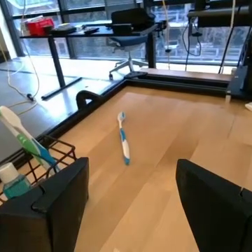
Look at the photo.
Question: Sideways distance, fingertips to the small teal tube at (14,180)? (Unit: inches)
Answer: Roughly 5 inches left for the small teal tube at (14,180).

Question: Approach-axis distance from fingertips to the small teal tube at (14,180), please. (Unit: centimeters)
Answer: About 16 centimeters, forward only.

